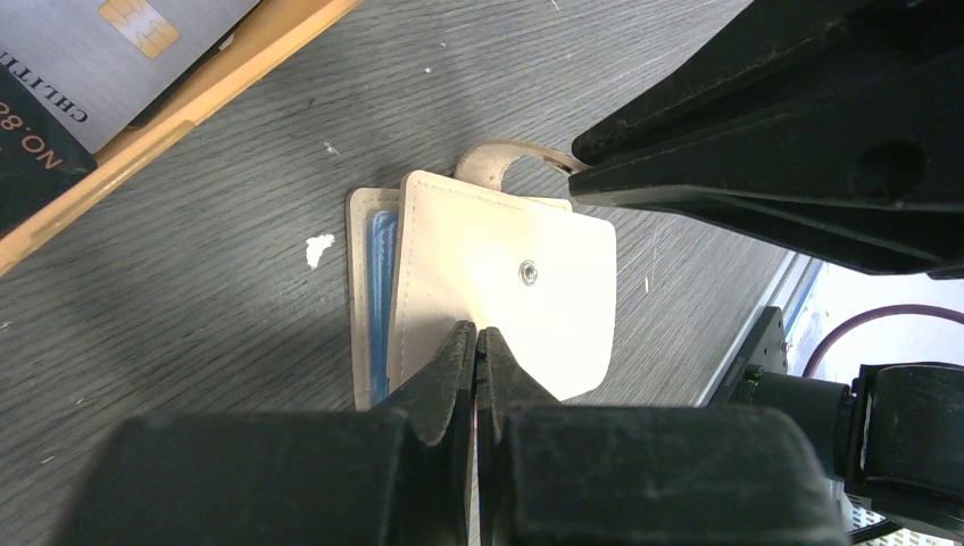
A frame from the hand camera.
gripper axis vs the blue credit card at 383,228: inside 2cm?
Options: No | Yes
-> No
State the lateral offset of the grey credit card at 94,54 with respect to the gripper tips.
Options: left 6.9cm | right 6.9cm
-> left 6.9cm
